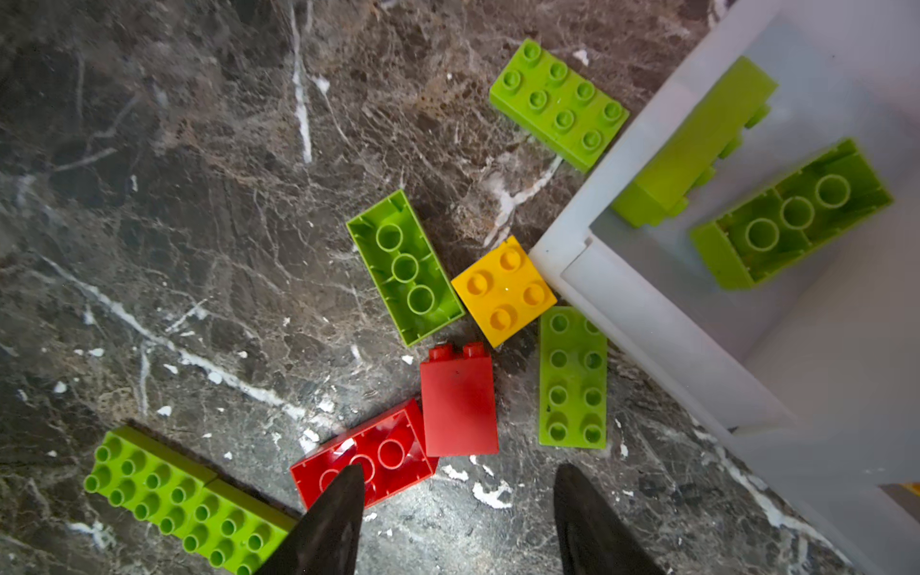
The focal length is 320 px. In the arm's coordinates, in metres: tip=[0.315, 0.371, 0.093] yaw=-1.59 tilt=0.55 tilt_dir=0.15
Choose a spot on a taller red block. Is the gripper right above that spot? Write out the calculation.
Taller red block: pixel (458, 403)
Where the gripper would land: (464, 430)
Offset right in the picture ≈ -0.002 m
Offset up in the picture ≈ 0.011 m
Picture right, in the arm's axes = (cos(yaw), sin(yaw)) = (cos(-1.59), sin(-1.59)) = (-0.019, -1.000)
Picture up, in the arm's axes = (-sin(yaw), cos(yaw)) = (1.000, -0.019)
Move = offset right · picture right + offset up · picture up = -0.002 · (-0.019, -1.000) + 0.011 · (1.000, -0.019) = (0.011, 0.002) m
Target = tip + move = (0.315, 0.371) + (0.011, 0.002) = (0.326, 0.373) m
Length of the move = √(0.011² + 0.002²) = 0.011 m
Lined up (within 0.02 m)? 0.011 < 0.02, so yes
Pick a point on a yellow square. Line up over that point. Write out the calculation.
Yellow square: pixel (501, 291)
Where the gripper would land: (464, 430)
Offset right in the picture ≈ 0.017 m
Offset up in the picture ≈ 0.055 m
Picture right, in the arm's axes = (cos(yaw), sin(yaw)) = (cos(-1.59), sin(-1.59)) = (-0.019, -1.000)
Picture up, in the arm's axes = (-sin(yaw), cos(yaw)) = (1.000, -0.019)
Move = offset right · picture right + offset up · picture up = 0.017 · (-0.019, -1.000) + 0.055 · (1.000, -0.019) = (0.055, -0.018) m
Target = tip + move = (0.315, 0.371) + (0.055, -0.018) = (0.370, 0.353) m
Length of the move = √(0.055² + (-0.018)²) = 0.058 m
Lined up before moving (within 0.02 m)? 0.058 ≥ 0.02, so no
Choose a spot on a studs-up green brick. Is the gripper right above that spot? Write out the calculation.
Studs-up green brick: pixel (573, 379)
Where the gripper would land: (464, 430)
Offset right in the picture ≈ 0.052 m
Offset up in the picture ≈ 0.018 m
Picture right, in the arm's axes = (cos(yaw), sin(yaw)) = (cos(-1.59), sin(-1.59)) = (-0.019, -1.000)
Picture up, in the arm's axes = (-sin(yaw), cos(yaw)) = (1.000, -0.019)
Move = offset right · picture right + offset up · picture up = 0.052 · (-0.019, -1.000) + 0.018 · (1.000, -0.019) = (0.017, -0.052) m
Target = tip + move = (0.315, 0.371) + (0.017, -0.052) = (0.332, 0.319) m
Length of the move = √(0.017² + (-0.052)²) = 0.055 m
Lined up (within 0.02 m)? 0.055 ≥ 0.02, so no
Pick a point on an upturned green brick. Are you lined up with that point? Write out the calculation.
Upturned green brick: pixel (406, 269)
Where the gripper would land: (464, 430)
Offset right in the picture ≈ -0.028 m
Offset up in the picture ≈ 0.067 m
Picture right, in the arm's axes = (cos(yaw), sin(yaw)) = (cos(-1.59), sin(-1.59)) = (-0.019, -1.000)
Picture up, in the arm's axes = (-sin(yaw), cos(yaw)) = (1.000, -0.019)
Move = offset right · picture right + offset up · picture up = -0.028 · (-0.019, -1.000) + 0.067 · (1.000, -0.019) = (0.068, 0.027) m
Target = tip + move = (0.315, 0.371) + (0.068, 0.027) = (0.383, 0.398) m
Length of the move = √(0.068² + 0.027²) = 0.073 m
Lined up (within 0.02 m)? 0.073 ≥ 0.02, so no
